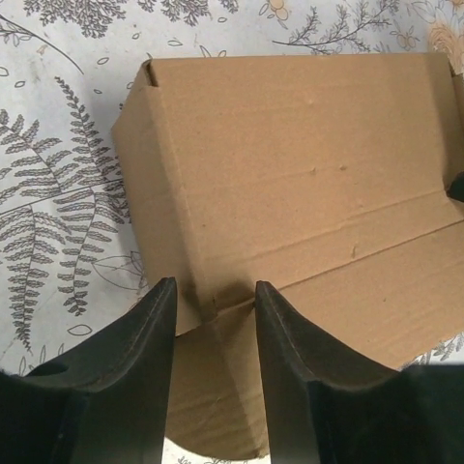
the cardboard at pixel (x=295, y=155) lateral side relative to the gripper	Right.
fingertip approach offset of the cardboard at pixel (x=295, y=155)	2.0 inches.
